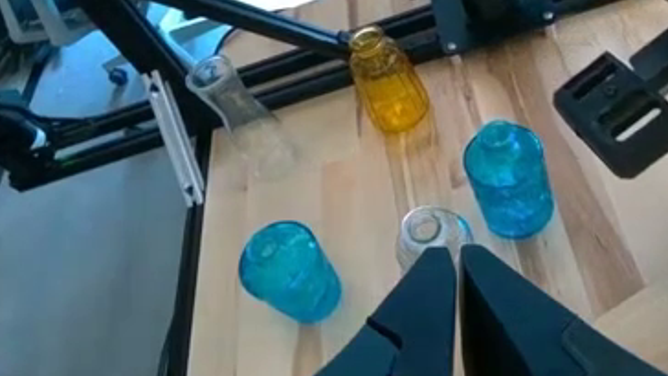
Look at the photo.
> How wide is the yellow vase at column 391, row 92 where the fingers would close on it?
About 2.4 inches.
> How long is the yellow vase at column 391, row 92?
About 4.4 inches.
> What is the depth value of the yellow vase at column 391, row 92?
About 23.4 inches.
